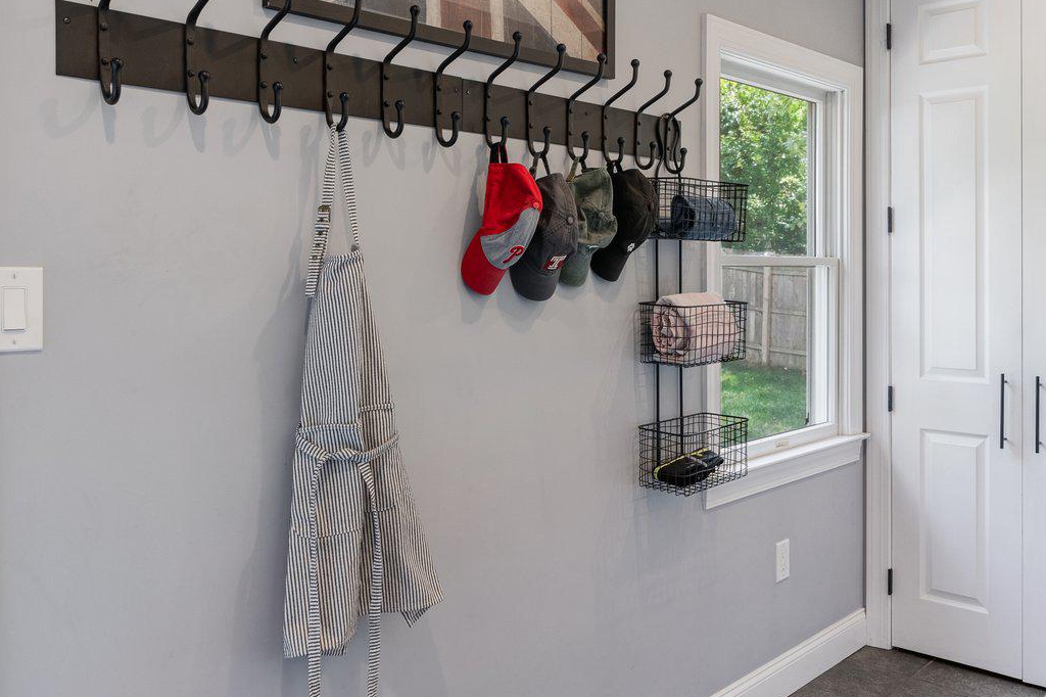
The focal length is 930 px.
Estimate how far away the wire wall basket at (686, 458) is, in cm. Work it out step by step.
Edges: (639, 453), (746, 453)
True size ≈ 28.9 cm
Apparent size = 746 − 639 = 107 px
Depth = focal length × true size ÷ apparent size = 930 × 28.9 ÷ 107 = 251.2 cm
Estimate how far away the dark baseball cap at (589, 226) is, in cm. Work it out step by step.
Edges: (595, 167), (581, 285)
True size ≈ 28.2 cm
Apparent size = √((595 − 581)² + (285 − 167)²) = 119 px
Depth = focal length × true size ÷ apparent size = 930 × 28.2 ÷ 119 = 220.4 cm
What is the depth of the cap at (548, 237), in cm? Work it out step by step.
Edges: (562, 175), (527, 300)
True size ≈ 29.2 cm
Apparent size = √((562 − 527)² + (300 − 175)²) = 130 px
Depth = focal length × true size ÷ apparent size = 930 × 29.2 ÷ 130 = 208.9 cm
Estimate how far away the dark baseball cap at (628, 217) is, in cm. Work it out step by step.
Edges: (640, 169), (613, 282)
True size ≈ 28.2 cm
Apparent size = √((640 − 613)² + (282 − 169)²) = 116 px
Depth = focal length × true size ÷ apparent size = 930 × 28.2 ÷ 116 = 226.1 cm
